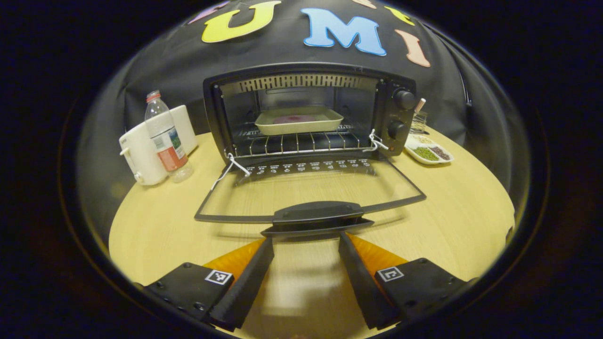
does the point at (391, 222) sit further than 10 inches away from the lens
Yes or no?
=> no
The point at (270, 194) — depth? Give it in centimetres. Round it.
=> 23 centimetres
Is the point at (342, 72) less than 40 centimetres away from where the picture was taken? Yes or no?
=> yes
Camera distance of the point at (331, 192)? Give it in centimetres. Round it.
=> 23 centimetres
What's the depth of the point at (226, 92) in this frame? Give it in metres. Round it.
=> 0.19 metres
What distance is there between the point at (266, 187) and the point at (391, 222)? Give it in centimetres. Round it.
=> 20 centimetres
